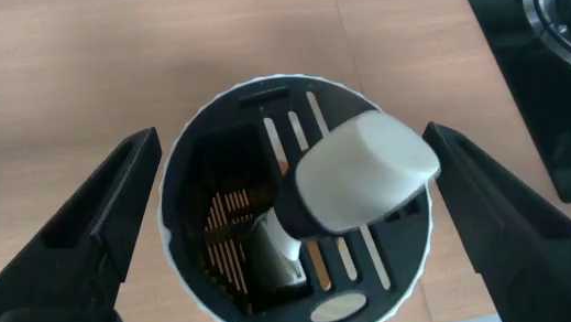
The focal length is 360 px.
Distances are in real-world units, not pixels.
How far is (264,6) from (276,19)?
0.025 meters

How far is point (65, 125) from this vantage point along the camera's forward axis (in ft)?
1.215

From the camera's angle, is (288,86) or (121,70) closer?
(288,86)

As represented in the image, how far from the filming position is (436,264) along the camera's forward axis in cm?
39.0

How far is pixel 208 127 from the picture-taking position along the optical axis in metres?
0.191

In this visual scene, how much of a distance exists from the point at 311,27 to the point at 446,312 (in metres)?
0.369

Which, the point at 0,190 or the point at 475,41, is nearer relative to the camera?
the point at 0,190

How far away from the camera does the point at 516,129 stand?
18.33 inches

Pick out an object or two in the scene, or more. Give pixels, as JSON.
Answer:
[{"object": "cream-white handle", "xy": [362, 175]}, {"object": "black insert", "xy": [244, 171]}]

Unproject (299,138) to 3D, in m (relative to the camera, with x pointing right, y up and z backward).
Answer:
(0.008, 0.013, -0.199)

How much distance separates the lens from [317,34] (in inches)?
18.18

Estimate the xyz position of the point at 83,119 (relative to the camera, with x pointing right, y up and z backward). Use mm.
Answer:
(-222, 45, -375)

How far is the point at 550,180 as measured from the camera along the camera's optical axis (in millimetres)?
452

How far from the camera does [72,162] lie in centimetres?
35.9

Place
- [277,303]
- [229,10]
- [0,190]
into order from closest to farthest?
[277,303] → [0,190] → [229,10]

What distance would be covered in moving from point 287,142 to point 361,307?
0.295ft

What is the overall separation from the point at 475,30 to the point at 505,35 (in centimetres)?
4.4

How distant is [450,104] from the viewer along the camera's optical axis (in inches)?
18.12
